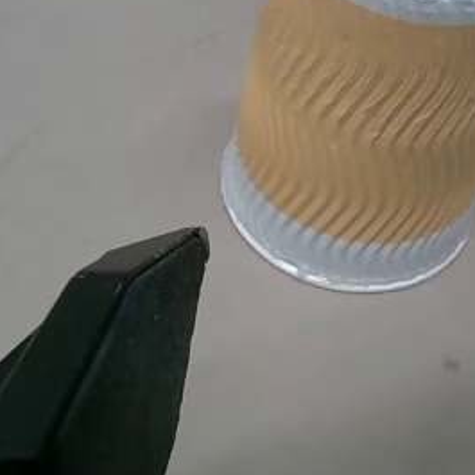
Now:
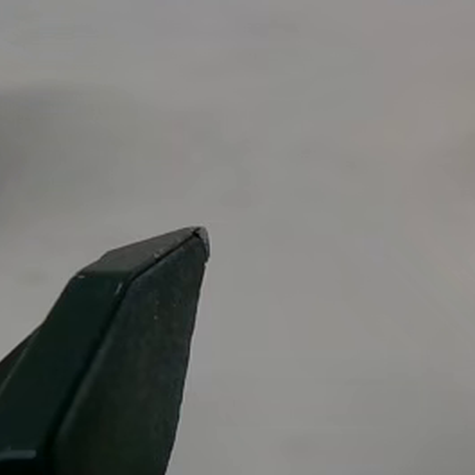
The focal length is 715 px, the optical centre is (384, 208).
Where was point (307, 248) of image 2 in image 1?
[14, 279]
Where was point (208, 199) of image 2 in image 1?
out of view
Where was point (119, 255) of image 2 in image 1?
on the gripper
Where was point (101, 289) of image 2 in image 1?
on the gripper
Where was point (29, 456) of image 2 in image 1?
on the gripper
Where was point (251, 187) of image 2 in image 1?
out of view
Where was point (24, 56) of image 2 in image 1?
out of view
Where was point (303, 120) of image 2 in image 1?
out of view
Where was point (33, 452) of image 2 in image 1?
on the gripper
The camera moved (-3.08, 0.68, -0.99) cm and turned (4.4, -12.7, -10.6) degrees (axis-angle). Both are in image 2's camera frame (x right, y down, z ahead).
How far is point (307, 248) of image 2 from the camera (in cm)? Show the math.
Same point in image 1: (14, 279)
Lens distortion: small
Corrected for the turn = (14, 279) rotated by (-4.4, 12.7, 10.6) degrees = (184, 276)
Parallax in x = 184 - 307 = -123 px
Pixels from centre = 184 - 384 = -200 px
Depth = (focal length · move right - pixels from centre · move ahead) / parallax = (715 · (-3.08) - (-200) · (-0.99)) / (-123) = (-2202.2 - 198) / (-123) = -2400.2 / (-123) = 19.5 cm
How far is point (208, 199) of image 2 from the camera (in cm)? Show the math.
Same point in image 1: out of view, so can't triangulate
Estimated depth ≈ 19.6 cm
